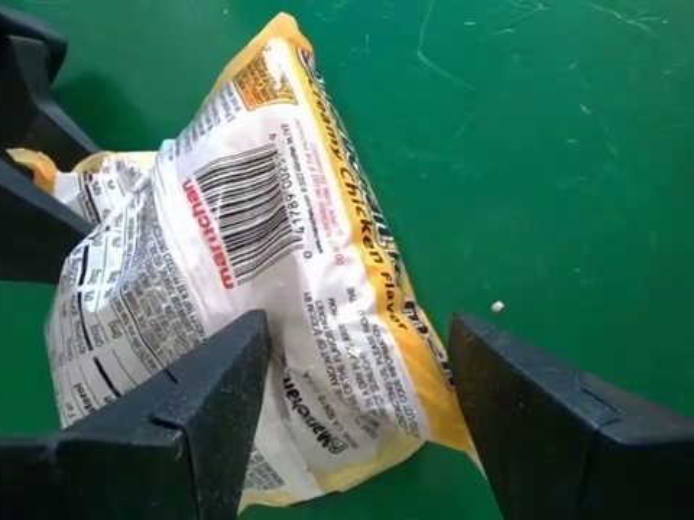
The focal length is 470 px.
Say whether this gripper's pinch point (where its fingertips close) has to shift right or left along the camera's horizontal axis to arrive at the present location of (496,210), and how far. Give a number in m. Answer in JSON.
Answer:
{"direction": "right", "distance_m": 0.033}

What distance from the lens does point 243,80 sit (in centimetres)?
12.0

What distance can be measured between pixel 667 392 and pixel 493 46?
3.78 inches

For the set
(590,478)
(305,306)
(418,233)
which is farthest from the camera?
(418,233)

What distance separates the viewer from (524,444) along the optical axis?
0.078m

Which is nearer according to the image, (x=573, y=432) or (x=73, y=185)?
(x=573, y=432)

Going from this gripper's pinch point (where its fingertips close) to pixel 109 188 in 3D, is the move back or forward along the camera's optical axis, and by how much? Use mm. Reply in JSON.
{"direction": "forward", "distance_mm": 20}

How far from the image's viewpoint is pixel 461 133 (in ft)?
0.417

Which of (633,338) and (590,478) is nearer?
(590,478)

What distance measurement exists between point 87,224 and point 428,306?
95 millimetres

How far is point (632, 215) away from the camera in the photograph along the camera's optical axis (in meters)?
0.112

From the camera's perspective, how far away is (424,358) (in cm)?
10.0

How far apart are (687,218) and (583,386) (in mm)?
63

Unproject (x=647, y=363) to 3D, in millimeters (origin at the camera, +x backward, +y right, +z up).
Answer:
(-104, 65, -22)

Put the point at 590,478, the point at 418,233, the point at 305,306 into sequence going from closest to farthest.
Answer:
the point at 590,478 → the point at 305,306 → the point at 418,233

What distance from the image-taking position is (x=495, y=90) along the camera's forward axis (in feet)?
0.420

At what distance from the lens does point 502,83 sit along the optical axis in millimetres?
128

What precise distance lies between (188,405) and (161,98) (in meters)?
0.126

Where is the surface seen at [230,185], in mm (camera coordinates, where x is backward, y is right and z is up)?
(-111, -28, 18)

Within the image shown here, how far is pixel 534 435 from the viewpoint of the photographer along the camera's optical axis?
0.245 feet

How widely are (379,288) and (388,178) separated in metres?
0.040

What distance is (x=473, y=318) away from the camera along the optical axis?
102mm

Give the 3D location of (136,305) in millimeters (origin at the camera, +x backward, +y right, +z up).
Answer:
(-112, -52, -11)

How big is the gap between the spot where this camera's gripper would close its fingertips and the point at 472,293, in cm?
2.8

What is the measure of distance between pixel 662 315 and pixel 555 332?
0.073 feet

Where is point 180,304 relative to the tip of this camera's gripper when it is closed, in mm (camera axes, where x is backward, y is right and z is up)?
(0, -45, 8)

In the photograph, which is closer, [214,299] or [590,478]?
[590,478]
